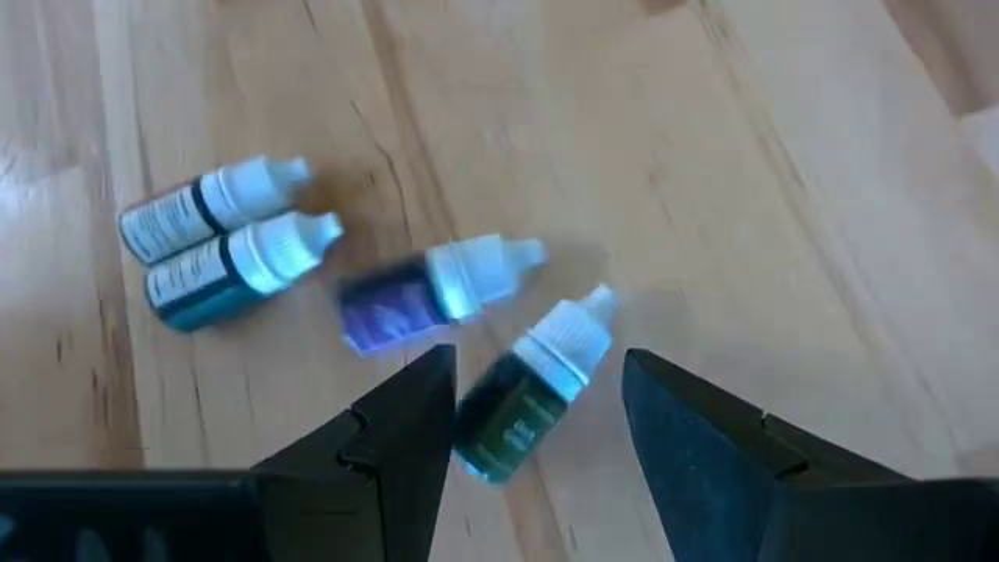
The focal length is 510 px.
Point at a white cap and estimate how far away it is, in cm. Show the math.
Location: (479, 264)
Edge pixels: (480, 236), (499, 299)
Apparent span = sqrt((499 - 480)^2 + (299 - 236)^2) = 66 px
Actual span: about 1.5 cm
Distance = focal length * actual span / apparent span = 510 * 1.5 / 66 = 11.6 cm
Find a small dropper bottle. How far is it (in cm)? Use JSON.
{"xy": [528, 387], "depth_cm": 10.4}
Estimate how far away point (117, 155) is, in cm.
15.4
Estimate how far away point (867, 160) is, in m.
0.12
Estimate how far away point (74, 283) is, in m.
0.15
